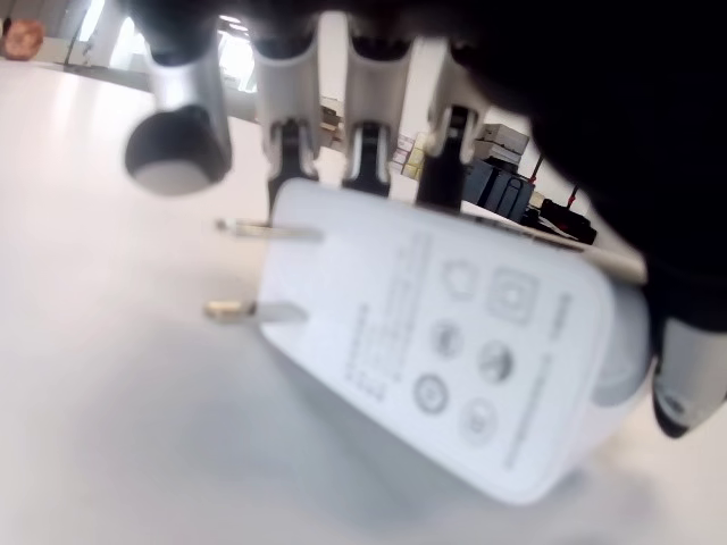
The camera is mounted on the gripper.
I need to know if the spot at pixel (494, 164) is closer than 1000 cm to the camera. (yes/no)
Yes

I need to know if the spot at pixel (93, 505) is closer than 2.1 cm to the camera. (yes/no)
No

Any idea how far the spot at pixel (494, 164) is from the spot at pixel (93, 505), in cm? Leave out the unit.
471.0

